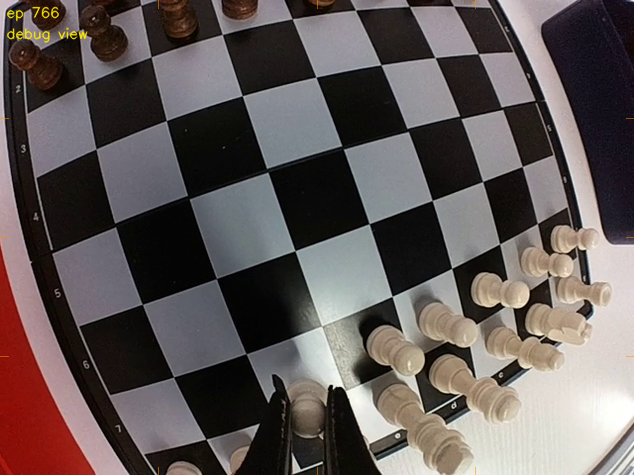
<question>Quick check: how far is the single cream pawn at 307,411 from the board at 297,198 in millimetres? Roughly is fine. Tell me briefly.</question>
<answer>About 77 mm.</answer>
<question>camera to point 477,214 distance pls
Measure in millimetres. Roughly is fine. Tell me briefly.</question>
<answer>Estimated at 143 mm.</answer>
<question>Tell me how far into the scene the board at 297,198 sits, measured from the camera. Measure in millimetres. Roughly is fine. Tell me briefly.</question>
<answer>About 128 mm.</answer>
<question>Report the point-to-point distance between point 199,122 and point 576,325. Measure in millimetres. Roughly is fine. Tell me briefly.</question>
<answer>They're about 186 mm apart.</answer>
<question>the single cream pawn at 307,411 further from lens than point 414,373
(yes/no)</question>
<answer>No</answer>
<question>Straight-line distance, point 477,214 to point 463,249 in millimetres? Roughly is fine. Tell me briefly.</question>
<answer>They're about 19 mm apart.</answer>
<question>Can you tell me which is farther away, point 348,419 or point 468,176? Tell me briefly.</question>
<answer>Probably point 468,176.</answer>
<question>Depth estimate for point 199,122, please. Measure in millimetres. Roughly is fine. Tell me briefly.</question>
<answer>I'd say 122 mm.</answer>
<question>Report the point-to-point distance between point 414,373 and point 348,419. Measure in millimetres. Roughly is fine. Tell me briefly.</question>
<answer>I get 44 mm.</answer>
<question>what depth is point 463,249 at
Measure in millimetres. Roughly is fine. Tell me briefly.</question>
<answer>Around 141 mm.</answer>
